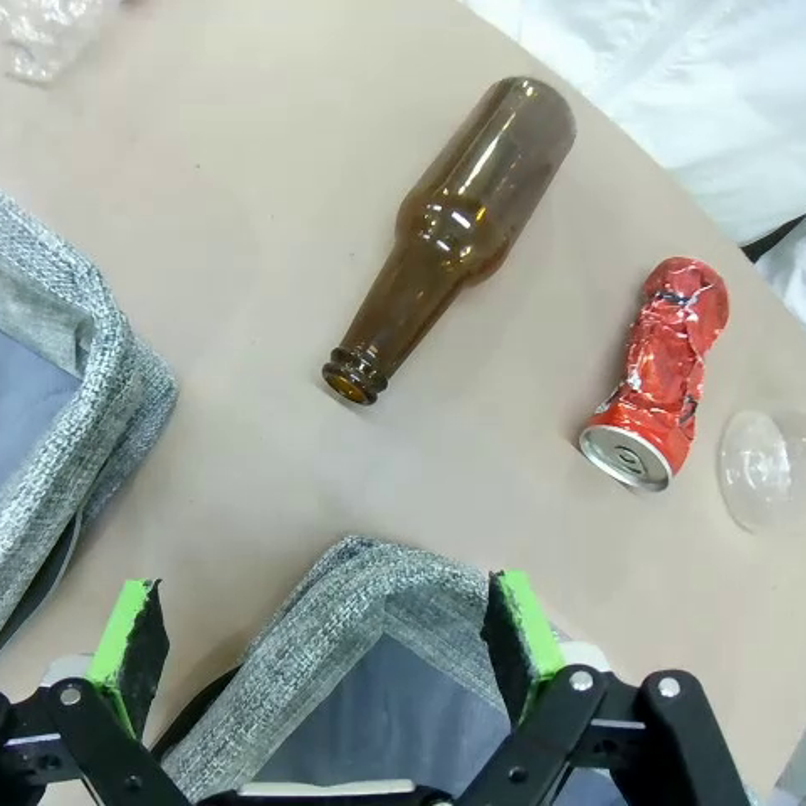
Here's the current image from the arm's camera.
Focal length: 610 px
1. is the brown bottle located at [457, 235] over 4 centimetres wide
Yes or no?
yes
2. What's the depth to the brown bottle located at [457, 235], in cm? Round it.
I'd estimate 25 centimetres.
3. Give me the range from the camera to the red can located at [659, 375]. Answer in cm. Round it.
Looks like 27 centimetres.
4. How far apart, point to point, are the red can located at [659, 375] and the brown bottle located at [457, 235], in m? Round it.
The distance is about 0.13 metres.
